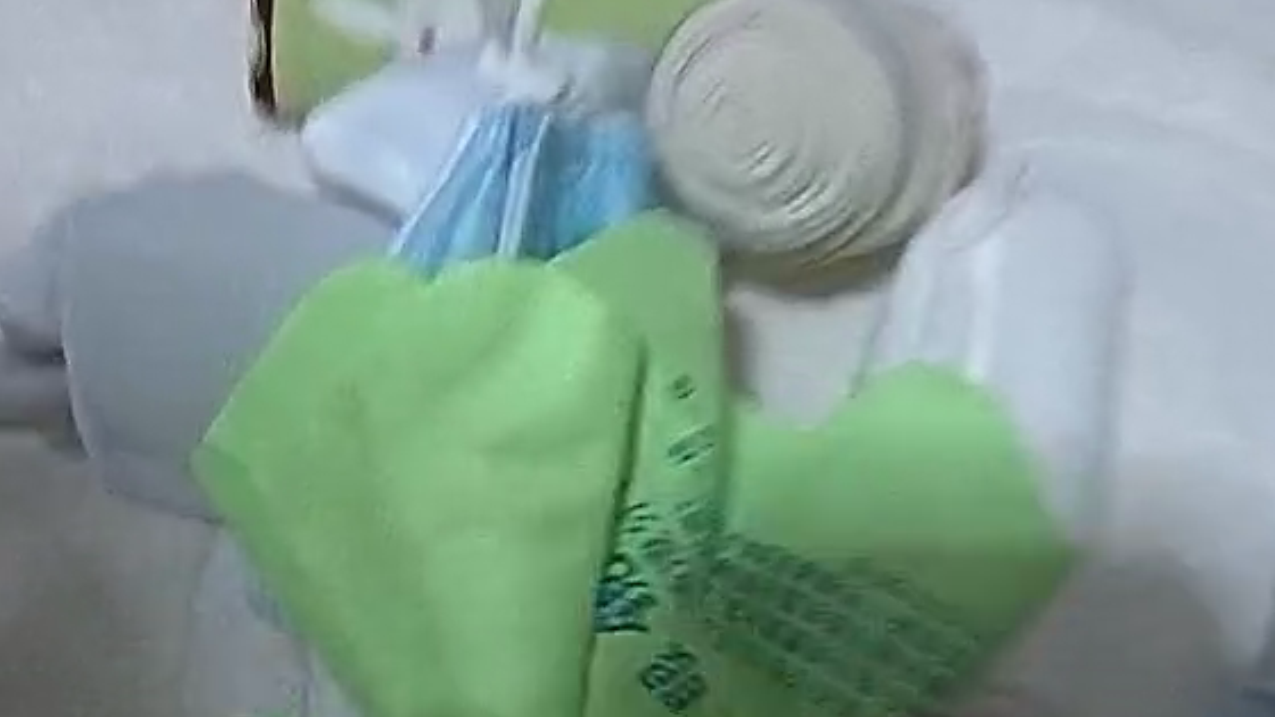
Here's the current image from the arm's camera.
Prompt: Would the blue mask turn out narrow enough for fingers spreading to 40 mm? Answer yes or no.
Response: yes

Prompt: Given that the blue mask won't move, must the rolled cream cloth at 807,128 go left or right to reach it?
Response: left

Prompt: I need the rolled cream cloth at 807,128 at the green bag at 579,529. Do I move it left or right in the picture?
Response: left

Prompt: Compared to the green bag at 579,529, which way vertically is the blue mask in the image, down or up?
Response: up

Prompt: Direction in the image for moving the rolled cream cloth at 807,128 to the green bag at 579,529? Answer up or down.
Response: down

